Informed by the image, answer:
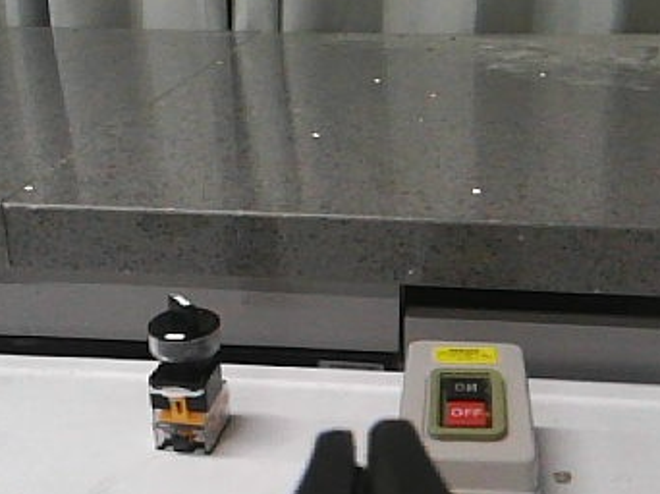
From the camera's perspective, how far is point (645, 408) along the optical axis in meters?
0.504

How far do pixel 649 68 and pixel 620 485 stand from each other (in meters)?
0.544

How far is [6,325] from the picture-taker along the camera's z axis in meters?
0.577

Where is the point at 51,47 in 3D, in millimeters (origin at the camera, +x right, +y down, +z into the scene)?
(-297, -213, 1025)

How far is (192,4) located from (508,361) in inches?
30.79

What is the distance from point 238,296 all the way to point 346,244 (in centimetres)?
7.8

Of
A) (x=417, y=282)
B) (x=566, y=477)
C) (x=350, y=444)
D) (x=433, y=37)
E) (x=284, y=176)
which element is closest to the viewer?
(x=350, y=444)

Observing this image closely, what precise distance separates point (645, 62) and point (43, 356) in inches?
24.80

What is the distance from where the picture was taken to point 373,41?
105.2 cm

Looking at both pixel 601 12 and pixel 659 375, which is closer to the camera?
pixel 659 375

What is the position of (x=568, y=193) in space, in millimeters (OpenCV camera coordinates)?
(137, -30, 542)

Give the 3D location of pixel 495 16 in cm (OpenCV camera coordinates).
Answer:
(19.3, -27.0, 110.7)

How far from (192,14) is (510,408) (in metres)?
0.818

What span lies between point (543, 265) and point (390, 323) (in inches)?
3.81

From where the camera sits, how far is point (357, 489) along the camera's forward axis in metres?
0.095

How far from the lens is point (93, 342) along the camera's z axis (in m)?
0.579

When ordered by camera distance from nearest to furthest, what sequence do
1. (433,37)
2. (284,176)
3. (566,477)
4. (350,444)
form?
(350,444), (566,477), (284,176), (433,37)

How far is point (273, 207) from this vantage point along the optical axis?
52.5 centimetres

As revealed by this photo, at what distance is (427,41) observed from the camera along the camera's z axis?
1.049m

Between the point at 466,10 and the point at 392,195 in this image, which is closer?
the point at 392,195

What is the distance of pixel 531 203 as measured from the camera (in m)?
0.525

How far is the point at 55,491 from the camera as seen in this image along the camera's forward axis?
0.448m

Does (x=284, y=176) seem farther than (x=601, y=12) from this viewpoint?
No
